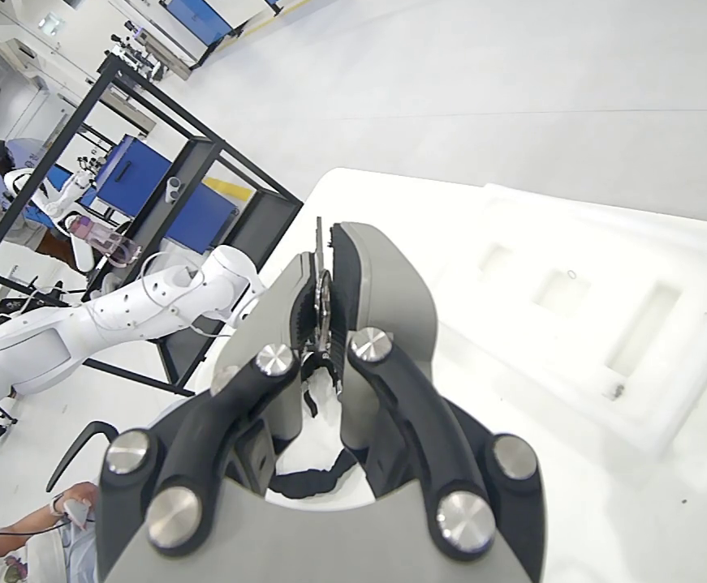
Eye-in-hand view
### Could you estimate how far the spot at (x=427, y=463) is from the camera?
68 millimetres.

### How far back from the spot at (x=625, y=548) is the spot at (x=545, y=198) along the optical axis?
138 millimetres.

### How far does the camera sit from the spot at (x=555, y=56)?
1443 millimetres.

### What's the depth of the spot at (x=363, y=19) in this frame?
2727 millimetres.

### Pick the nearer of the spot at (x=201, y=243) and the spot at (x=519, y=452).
The spot at (x=519, y=452).

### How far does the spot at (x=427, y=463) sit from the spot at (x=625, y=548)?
409 millimetres.

